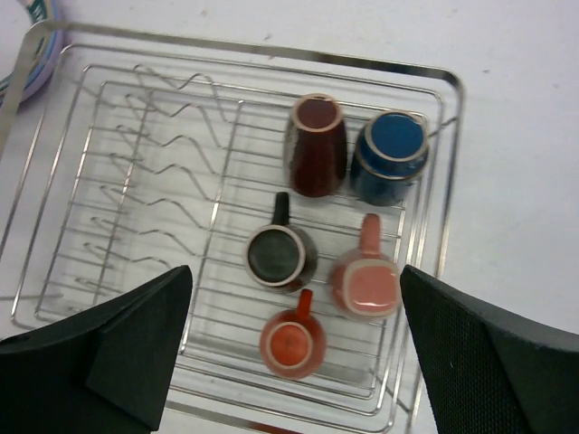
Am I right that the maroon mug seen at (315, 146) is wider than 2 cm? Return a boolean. True
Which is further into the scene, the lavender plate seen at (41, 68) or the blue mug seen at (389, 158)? The lavender plate, I'd say.
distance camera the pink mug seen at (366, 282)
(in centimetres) It's about 27 cm away.
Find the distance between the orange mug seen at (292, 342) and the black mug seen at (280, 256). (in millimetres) About 74 mm, straight-line.
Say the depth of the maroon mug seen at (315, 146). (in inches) The maroon mug seen at (315, 146) sits about 12 in away.
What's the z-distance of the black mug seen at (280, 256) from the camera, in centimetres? It's roughly 29 cm from the lens.
